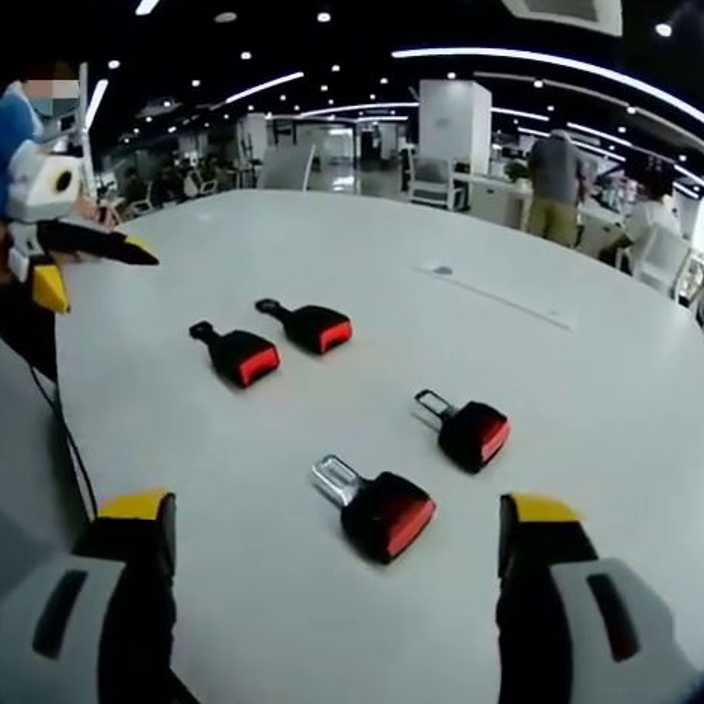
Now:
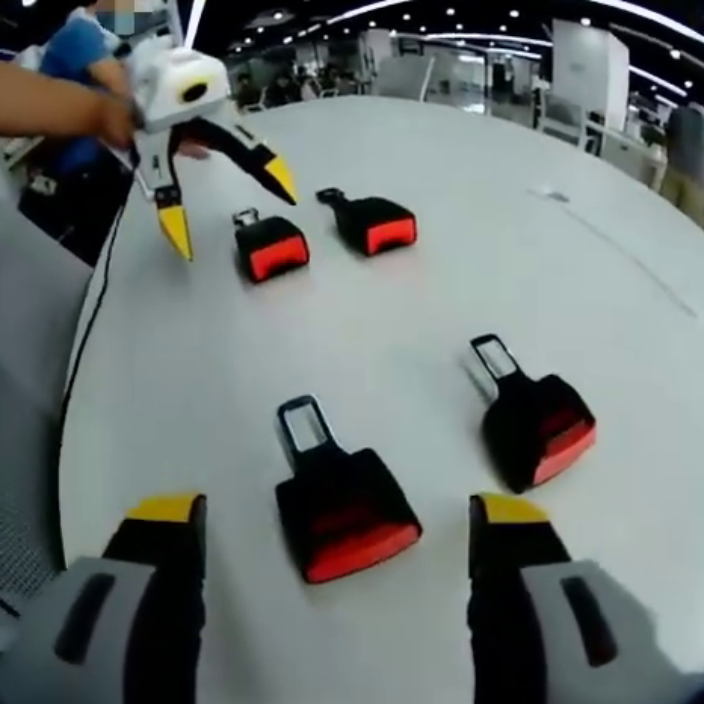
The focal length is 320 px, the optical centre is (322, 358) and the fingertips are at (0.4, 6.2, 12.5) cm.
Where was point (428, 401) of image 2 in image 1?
[399, 439]
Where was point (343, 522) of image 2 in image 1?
[389, 514]
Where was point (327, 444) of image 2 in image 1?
[356, 478]
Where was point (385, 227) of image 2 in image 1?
[331, 331]
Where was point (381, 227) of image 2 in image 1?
[328, 331]
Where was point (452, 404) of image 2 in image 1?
[414, 438]
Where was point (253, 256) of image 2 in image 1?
[240, 367]
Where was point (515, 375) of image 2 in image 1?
[448, 409]
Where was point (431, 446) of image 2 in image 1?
[412, 464]
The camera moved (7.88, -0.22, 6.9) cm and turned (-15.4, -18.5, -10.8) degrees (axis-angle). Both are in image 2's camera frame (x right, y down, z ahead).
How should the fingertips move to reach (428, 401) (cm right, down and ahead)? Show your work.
Same point in image 1: (399, 439)
Lens distortion: small
Without the rotation = (399, 439) rotated by (15.4, 18.5, 10.8) degrees = (505, 380)
Disparity in x = 505 - 428 = 77 px
Pixels from centre = 505 - 322 = 183 px
Depth = (focal length * move right - pixels from centre * move ahead) / disparity = (320 * 7.88 - 183 * 6.9) / 77 = (2521.6 - 1262.7) / 77 = 1258.9 / 77 = 16.3 cm
Right of the camera ≈ 5.7 cm
Down from the camera ≈ 2.3 cm
Offset = (right, down, depth) - fingertips = (5.7, 2.3, 16.3) - (0.4, 6.2, 12.5) = (5.3, -3.9, 3.8) cm
Between the fingers? no
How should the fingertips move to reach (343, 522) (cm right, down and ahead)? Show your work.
Same point in image 1: (389, 514)
Lens distortion: large, but it has little effect on this depth
Without the rotation = (389, 514) rotated by (15.4, 18.5, 10.8) degrees = (471, 448)
Disparity in x = 471 - 343 = 128 px
Pixels from centre = 471 - 322 = 149 px
Depth = (focal length * move right - pixels from centre * move ahead) / disparity = (320 * 7.88 - 149 * 6.9) / 128 = (2521.6 - 1028.1) / 128 = 1493.5 / 128 = 11.7 cm
Right of the camera ≈ 0.8 cm
Down from the camera ≈ 6.7 cm
Offset = (right, down, depth) - fingertips = (0.8, 6.7, 11.7) - (0.4, 6.2, 12.5) = (0.4, 0.5, -0.8) cm
Between the fingers? yes
